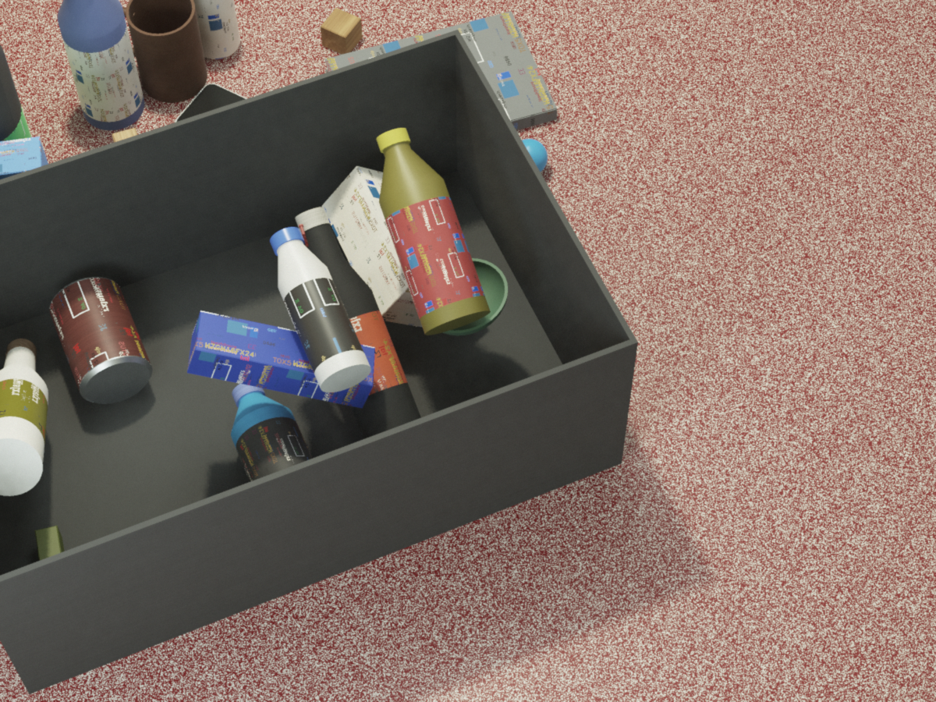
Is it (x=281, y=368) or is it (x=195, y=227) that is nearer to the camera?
(x=281, y=368)

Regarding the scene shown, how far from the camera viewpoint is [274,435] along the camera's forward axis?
175.7 centimetres

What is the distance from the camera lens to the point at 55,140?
2035mm

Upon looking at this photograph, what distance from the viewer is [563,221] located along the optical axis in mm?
1701

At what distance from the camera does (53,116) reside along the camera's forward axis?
2.053m

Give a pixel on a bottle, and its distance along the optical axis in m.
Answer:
(21, 420), 1.687 m

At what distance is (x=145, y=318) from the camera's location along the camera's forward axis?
6.250 feet

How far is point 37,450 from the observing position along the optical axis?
65.54 inches

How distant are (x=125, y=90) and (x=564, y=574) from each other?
0.719 m

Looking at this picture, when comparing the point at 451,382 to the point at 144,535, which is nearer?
the point at 144,535

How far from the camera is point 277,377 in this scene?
5.618 ft

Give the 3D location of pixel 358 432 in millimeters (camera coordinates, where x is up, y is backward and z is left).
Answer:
(-81, -1832, 108)

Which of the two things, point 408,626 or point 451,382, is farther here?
point 451,382

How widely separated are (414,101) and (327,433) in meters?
0.349

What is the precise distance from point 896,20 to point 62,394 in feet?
3.372

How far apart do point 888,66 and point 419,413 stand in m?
0.706

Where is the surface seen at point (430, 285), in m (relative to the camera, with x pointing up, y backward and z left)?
(0.061, -1.713, 0.034)

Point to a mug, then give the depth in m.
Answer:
(167, 48), 1.989 m

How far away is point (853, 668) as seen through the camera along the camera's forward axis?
1.699 metres
